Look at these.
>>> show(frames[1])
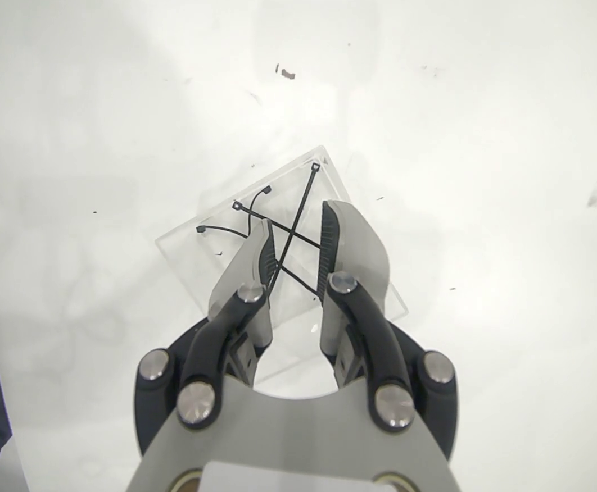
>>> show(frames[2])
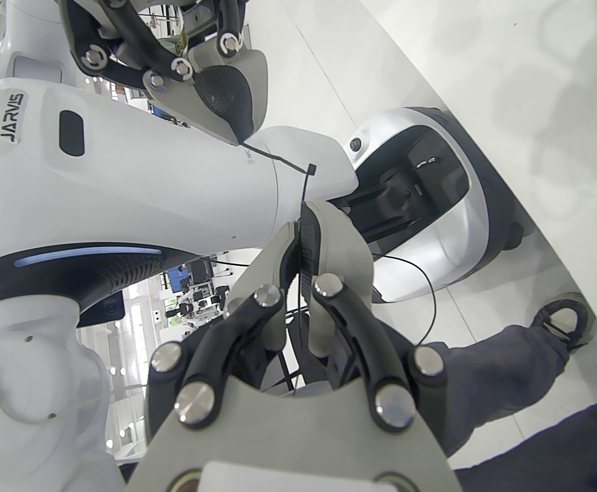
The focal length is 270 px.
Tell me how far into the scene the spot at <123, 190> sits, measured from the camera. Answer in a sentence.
The range from the camera to the spot at <123, 190> is 28.0 cm.
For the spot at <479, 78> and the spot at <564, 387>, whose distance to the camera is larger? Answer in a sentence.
From the camera's viewpoint, the farther of the spot at <479, 78> and the spot at <564, 387> is the spot at <564, 387>.
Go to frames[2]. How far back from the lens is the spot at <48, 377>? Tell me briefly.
The depth of the spot at <48, 377> is 21.3 cm.
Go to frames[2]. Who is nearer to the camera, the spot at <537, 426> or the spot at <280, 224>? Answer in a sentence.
Of the spot at <537, 426> and the spot at <280, 224>, nearest the camera position is the spot at <280, 224>.
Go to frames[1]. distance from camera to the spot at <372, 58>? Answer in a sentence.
The photo places the spot at <372, 58> at a depth of 12.5 cm.
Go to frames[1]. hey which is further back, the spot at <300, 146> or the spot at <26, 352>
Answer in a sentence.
Comparing the spot at <300, 146> with the spot at <26, 352>, the object at greater depth is the spot at <26, 352>.
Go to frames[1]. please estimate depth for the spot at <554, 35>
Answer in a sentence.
The distance between the lens and the spot at <554, 35> is 12.2 cm.
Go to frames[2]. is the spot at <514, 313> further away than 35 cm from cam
yep
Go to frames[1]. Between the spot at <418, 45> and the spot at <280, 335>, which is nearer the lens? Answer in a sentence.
In the depth comparison of the spot at <280, 335> and the spot at <418, 45>, the closer one is the spot at <418, 45>.
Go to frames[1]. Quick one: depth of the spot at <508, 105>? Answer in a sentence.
Along the camera's viewing axis, the spot at <508, 105> is 13.2 cm out.
